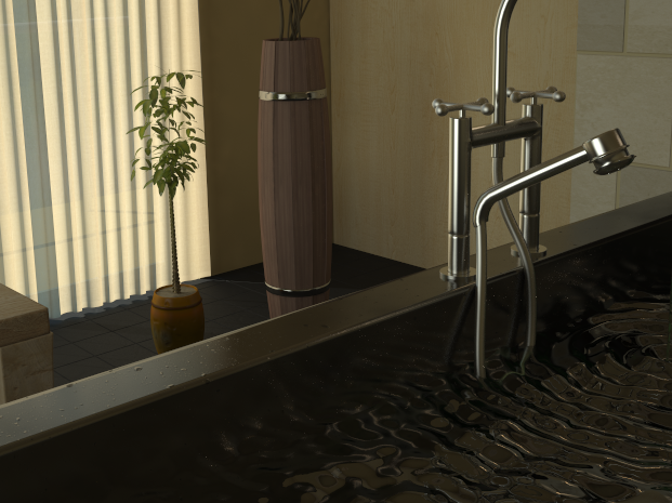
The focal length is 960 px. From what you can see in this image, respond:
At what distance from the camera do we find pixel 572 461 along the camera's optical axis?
3.65 feet

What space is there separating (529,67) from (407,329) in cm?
230

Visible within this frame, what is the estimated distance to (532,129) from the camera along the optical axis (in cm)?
142

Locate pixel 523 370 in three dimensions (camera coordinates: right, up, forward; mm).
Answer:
(256, -163, 1363)

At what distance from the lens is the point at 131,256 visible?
139 inches

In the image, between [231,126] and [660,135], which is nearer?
[660,135]

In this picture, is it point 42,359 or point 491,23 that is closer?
point 42,359

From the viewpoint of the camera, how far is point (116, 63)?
3.30 meters

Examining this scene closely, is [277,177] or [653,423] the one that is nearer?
[653,423]

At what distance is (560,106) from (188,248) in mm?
1467

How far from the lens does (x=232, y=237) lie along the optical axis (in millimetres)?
3889

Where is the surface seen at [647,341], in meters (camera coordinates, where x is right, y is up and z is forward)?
(0.45, -0.13, 1.46)

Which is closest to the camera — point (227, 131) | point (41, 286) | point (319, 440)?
point (319, 440)

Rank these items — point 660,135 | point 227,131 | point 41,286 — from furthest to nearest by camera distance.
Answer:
point 227,131 → point 41,286 → point 660,135

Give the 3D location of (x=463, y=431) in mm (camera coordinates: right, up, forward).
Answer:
(149, -211, 1168)

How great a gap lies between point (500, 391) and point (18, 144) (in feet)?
7.50

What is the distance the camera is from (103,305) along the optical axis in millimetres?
3519

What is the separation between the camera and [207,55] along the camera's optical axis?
143 inches

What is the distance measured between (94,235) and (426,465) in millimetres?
2497

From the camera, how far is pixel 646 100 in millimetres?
2726

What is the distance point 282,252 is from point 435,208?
928 mm

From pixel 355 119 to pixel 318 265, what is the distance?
108 cm

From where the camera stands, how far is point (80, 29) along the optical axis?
3180mm
